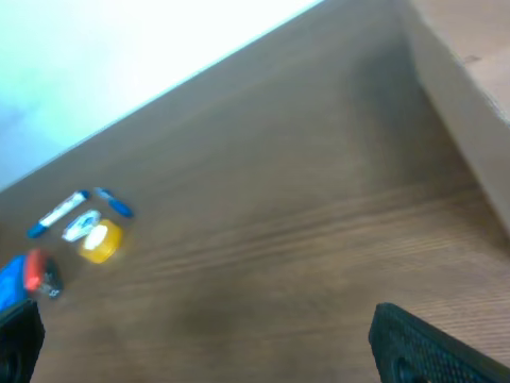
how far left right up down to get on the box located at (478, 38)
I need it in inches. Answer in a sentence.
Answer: Adjust 8.7 inches right and 2.7 inches up.
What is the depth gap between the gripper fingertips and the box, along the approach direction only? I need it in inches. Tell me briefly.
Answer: The box: 9.3 inches.
